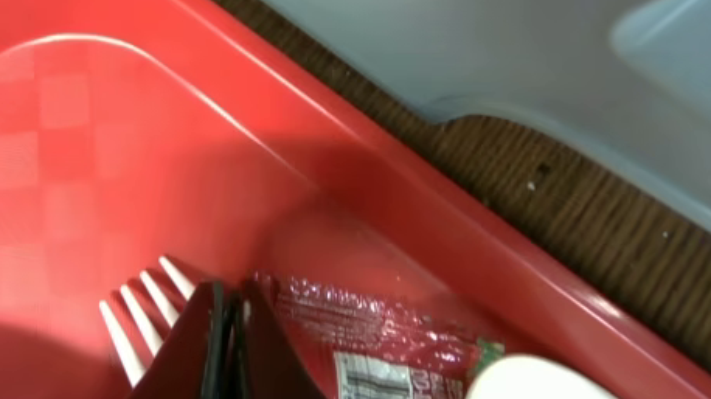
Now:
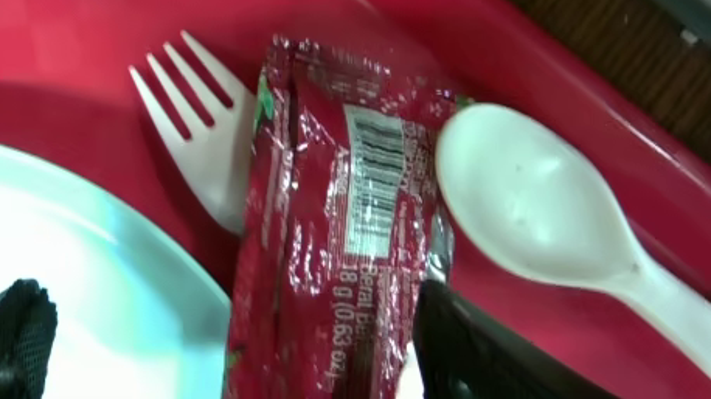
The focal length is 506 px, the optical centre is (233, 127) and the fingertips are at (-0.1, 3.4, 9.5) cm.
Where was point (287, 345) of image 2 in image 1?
out of view
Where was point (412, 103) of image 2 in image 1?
[423, 348]
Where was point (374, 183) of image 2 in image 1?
out of view
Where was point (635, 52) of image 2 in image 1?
[683, 270]
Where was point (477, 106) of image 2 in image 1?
[513, 357]
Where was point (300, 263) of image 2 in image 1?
out of view
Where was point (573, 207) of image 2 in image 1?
out of view
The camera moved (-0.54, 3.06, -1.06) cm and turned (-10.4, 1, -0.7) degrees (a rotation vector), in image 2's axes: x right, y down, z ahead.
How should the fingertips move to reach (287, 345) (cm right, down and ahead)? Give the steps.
Match in image 1: out of view, so can't triangulate
Depth by eye ≈ 9.8 cm
Right of the camera = (x - centre x) * depth / focal length = (287 - 233) * 9.8 / 506 = 1.0 cm
Down from the camera = (y - centre y) * depth / focal length = (345 - 127) * 9.8 / 506 = 4.2 cm
Offset = (right, down, depth) - fingertips = (1.0, 4.2, 9.8) - (-0.1, 3.4, 9.5) = (1.1, 0.8, 0.3) cm
If I closed now, would that point be between the fingertips? yes
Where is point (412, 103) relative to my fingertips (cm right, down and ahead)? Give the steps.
Match in image 1: (423, 348)
Lens distortion: small
Without the rotation = (423, 348) rotated by (10.4, -1, 0.7) degrees = (400, 247)
Disparity in y = 247 - 103 = 144 px
Pixels from centre = 247 - 127 = 120 px
Depth = (focal length * move down - pixels from centre * move ahead) / disparity = (506 * 3.06 - 120 * (-1.06)) / 144 = (1548.36 - (-127.2)) / 144 = 1675.56 / 144 = 11.6 cm
Right of the camera = (x - centre x) * depth / focal length = (412 - 233) * 11.6 / 506 = 4.1 cm
Down from the camera = (y - centre y) * depth / focal length = (103 - 127) * 11.6 / 506 = -0.6 cm
Offset = (right, down, depth) - fingertips = (4.1, -0.6, 11.6) - (-0.1, 3.4, 9.5) = (4.2, -4.0, 2.1) cm
If I closed now, would that point be between the fingertips? no
